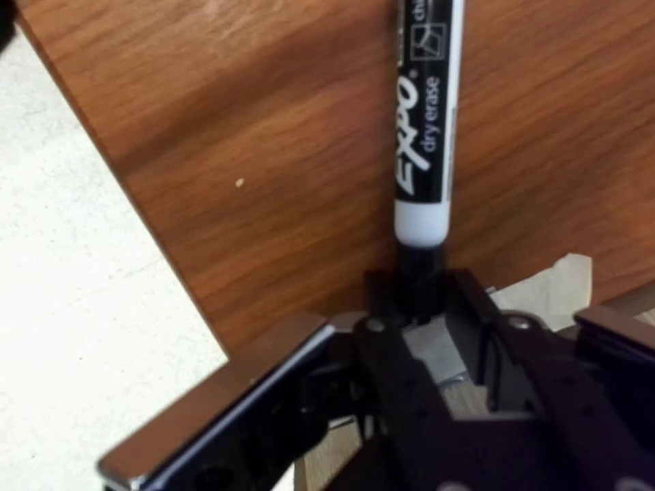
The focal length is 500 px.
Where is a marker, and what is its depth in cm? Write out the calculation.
Position in the image: (424, 169)
Edge pixels: (396, 143), (453, 145)
Size in pixels = √((453 − 396)² + (145 − 143)²) = 57 px
Real size ≈ 1.6 cm
Depth = focal length × real size ÷ size in pixels = 500 × 1.6 ÷ 57 = 14.0 cm
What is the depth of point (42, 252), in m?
0.915
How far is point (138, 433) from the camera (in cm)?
9.0
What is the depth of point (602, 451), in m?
0.075
